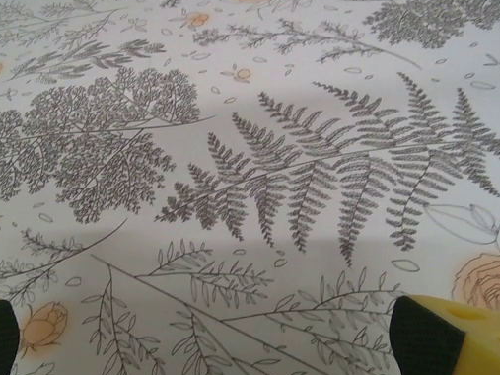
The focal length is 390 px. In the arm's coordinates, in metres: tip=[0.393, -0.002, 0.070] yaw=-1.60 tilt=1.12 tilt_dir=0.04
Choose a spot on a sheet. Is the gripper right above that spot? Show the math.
Sheet: pixel (201, 150)
Where the gripper would land: (226, 364)
Offset right in the image: about -0.006 m
Offset up in the image: about 0.099 m
Image right, in the arm's axes = (cos(yaw), sin(yaw)) = (cos(-1.60), sin(-1.60)) = (-0.029, -1.000)
Image up, in the arm's axes = (-sin(yaw), cos(yaw)) = (1.000, -0.029)
Move = offset right * image right + offset up * image up = -0.006 * (-0.029, -1.000) + 0.099 * (1.000, -0.029) = (0.099, 0.003) m
Target = tip + move = (0.393, -0.002) + (0.099, 0.003) = (0.492, 0.001) m
Distance to move = sqrt(0.099^2 + 0.003^2) = 0.099 m
Lined up (within 0.02 m)? 0.099 >= 0.02, so no
